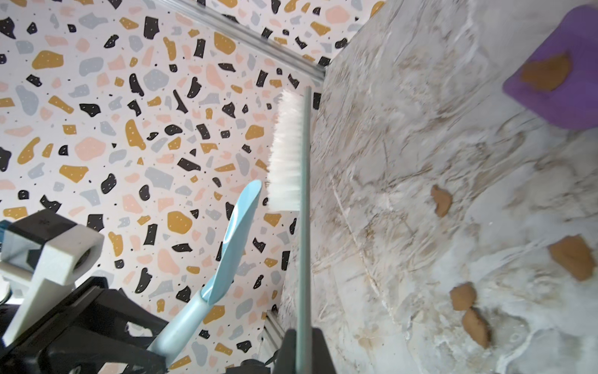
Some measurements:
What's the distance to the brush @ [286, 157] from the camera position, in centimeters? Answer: approx. 12.3 centimeters
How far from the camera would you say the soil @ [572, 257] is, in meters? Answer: approx. 0.181 meters
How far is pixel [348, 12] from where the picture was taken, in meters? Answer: approx. 0.640 meters
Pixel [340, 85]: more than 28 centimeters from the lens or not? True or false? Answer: true
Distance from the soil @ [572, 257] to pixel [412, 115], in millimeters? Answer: approx. 250 millimeters
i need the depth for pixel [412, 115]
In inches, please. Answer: approx. 15.0 inches
